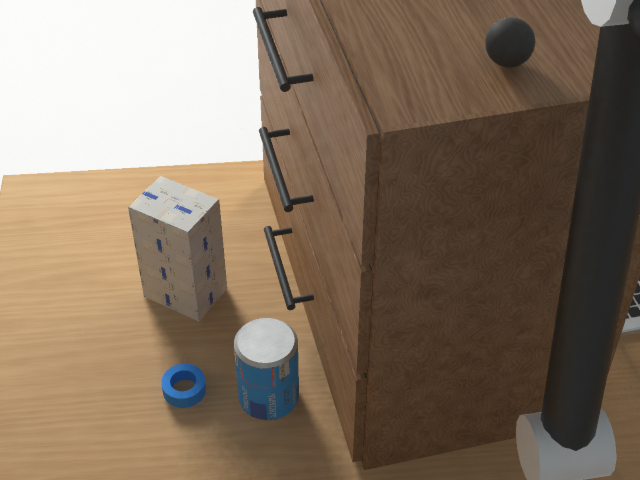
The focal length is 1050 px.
The box near [179, 247] has a depth from the camera of 1.28 meters.
From where the picture was taken, the can near [267, 368] is about 1.18 meters away.
The distance between the lens and the ball near [510, 42] is 0.89 meters.
Depth comparison of the point at [531, 363] and the point at [475, 164]: the farther is the point at [531, 363].
